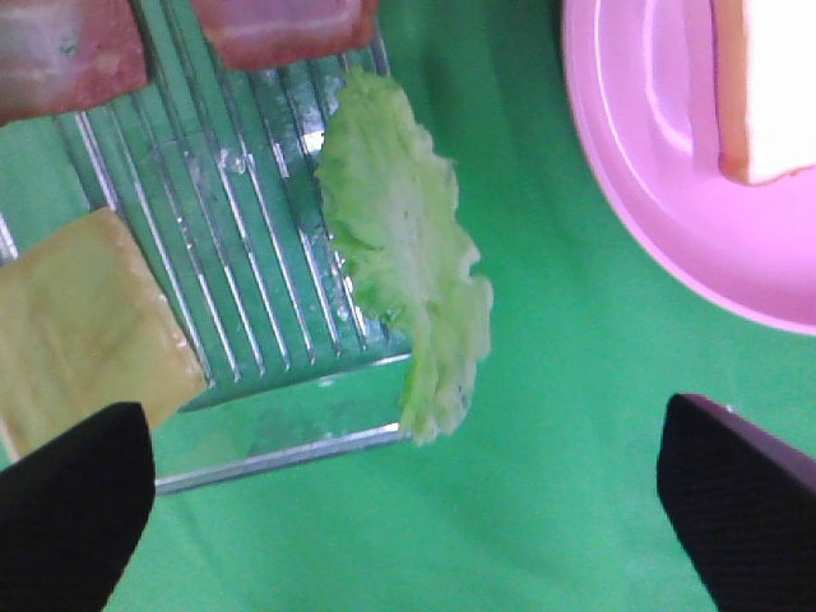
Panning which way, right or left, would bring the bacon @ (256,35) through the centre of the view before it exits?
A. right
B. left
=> B.
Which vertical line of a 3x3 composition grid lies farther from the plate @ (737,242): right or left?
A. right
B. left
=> B.
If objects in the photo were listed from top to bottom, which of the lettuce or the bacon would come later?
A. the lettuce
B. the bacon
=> A.
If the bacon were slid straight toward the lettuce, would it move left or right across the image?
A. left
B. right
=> B.
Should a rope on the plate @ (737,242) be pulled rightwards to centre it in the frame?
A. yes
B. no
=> B.
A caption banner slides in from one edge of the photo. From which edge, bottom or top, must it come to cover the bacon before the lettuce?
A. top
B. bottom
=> A.
